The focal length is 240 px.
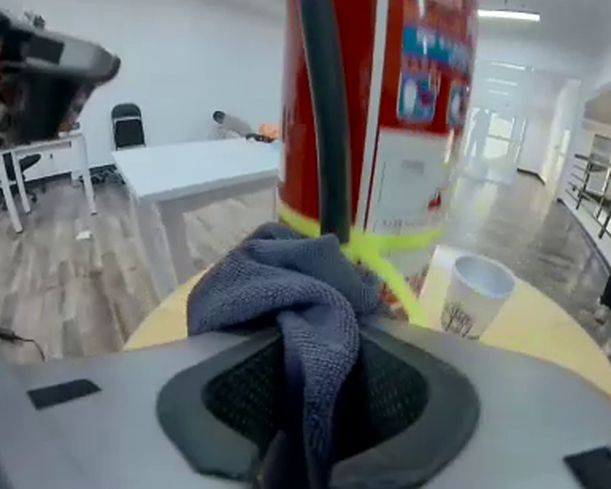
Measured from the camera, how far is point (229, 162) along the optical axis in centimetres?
71.2

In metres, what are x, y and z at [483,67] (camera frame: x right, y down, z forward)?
(3.385, -3.224, 3.037)

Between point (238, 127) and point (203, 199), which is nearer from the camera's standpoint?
point (203, 199)

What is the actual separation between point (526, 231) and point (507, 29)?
3.904 meters

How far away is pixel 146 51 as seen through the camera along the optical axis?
248.8 centimetres

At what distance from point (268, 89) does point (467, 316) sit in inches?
196.66

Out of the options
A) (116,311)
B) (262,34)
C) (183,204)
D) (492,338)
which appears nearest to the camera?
(492,338)

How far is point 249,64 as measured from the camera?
3.566 metres

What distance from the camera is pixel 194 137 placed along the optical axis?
368.5cm

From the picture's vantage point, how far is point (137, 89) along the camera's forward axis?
2716 millimetres

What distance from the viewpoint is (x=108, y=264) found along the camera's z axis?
1.414 metres

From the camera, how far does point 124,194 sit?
2.365 meters

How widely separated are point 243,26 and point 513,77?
16.617ft

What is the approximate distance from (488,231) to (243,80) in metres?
4.472

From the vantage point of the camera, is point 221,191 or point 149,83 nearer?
point 221,191

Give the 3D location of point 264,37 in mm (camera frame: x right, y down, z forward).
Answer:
(-851, -3785, 3413)

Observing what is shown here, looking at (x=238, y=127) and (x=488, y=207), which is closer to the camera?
(x=488, y=207)

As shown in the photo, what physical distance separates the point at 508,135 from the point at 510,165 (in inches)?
22.85

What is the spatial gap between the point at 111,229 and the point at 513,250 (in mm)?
3534

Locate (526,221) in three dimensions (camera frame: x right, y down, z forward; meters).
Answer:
(2.700, -0.166, 2.275)

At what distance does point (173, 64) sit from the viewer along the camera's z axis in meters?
2.836

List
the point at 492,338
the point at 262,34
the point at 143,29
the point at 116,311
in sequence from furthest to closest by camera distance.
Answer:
the point at 262,34
the point at 143,29
the point at 116,311
the point at 492,338

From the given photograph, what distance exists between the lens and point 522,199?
9.875ft
